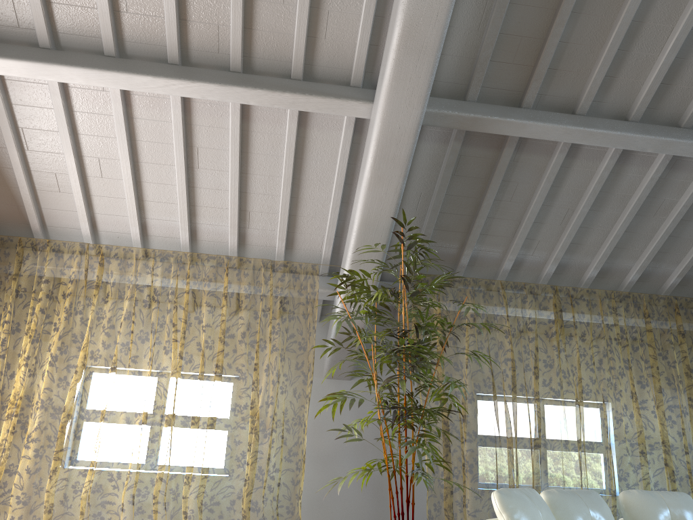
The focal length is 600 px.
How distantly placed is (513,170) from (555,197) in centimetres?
50

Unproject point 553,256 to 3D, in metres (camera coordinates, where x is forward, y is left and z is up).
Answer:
(5.60, -1.93, 0.03)

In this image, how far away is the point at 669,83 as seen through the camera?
4.41m

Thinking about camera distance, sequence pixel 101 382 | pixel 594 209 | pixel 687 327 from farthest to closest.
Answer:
pixel 101 382
pixel 687 327
pixel 594 209

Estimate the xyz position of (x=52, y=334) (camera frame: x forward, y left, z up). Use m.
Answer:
(12.30, 6.03, -1.53)

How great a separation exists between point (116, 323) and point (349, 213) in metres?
9.72

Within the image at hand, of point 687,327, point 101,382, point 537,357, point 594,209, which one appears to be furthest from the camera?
point 537,357

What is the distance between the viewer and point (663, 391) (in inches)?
399

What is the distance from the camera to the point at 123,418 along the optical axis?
1236 cm

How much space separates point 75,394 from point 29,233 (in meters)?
16.0

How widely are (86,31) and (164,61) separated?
526mm

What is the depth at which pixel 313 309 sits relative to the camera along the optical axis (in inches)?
487

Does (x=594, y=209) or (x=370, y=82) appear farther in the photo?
(x=594, y=209)

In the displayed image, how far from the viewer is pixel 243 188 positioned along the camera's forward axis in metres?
5.04

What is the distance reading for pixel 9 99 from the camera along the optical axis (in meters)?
4.43

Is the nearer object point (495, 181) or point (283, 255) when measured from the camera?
point (495, 181)

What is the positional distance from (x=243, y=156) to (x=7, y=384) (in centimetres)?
1113

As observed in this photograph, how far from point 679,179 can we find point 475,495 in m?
6.40

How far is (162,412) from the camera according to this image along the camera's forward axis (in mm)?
12187

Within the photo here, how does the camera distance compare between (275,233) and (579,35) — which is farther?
(275,233)

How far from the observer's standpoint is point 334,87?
426 centimetres

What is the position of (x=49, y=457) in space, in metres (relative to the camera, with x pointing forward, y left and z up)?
(12.36, 6.11, -4.06)

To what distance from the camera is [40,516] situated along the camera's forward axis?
39.1 ft
